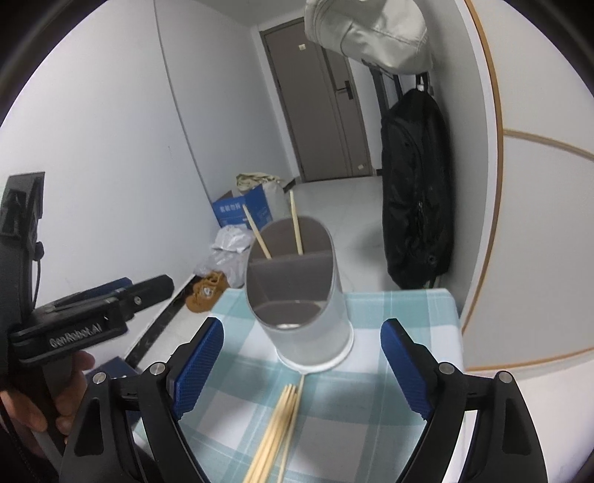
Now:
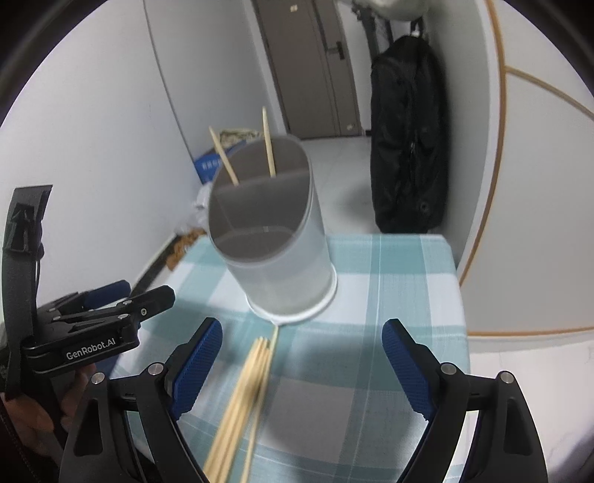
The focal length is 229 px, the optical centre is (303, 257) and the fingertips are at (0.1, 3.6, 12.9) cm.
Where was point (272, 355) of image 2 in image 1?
[300, 399]
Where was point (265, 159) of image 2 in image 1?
[293, 237]
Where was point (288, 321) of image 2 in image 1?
[313, 371]
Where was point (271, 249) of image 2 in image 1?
[301, 317]
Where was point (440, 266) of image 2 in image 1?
[443, 319]
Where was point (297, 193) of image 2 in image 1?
[322, 270]
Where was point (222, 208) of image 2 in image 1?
[257, 279]
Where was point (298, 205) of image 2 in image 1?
[324, 282]
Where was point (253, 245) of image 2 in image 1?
[285, 314]
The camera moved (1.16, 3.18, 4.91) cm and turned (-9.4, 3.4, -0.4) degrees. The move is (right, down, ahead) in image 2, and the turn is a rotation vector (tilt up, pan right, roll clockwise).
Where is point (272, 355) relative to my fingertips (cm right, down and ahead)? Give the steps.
In image 1: (300, 399)
Lens distortion: too large to triangulate
Depth ≈ 22.7 cm
Right of the camera ≈ -3.3 cm
Down from the camera ≈ 10.4 cm
From the fingertips = (right, down, depth) - fingertips = (-3.3, 10.4, 22.7) - (0.1, 3.6, 12.9) = (-3.4, 6.8, 9.8) cm
Between the fingers? no
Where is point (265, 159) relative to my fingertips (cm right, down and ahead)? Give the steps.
In image 1: (293, 237)
Lens distortion: too large to triangulate
Depth ≈ 22.8 cm
Right of the camera ≈ -4.1 cm
Down from the camera ≈ -10.5 cm
From the fingertips = (right, down, depth) - fingertips = (-4.1, -10.5, 22.8) - (0.1, 3.6, 12.9) = (-4.2, -14.1, 9.9) cm
Between the fingers? no
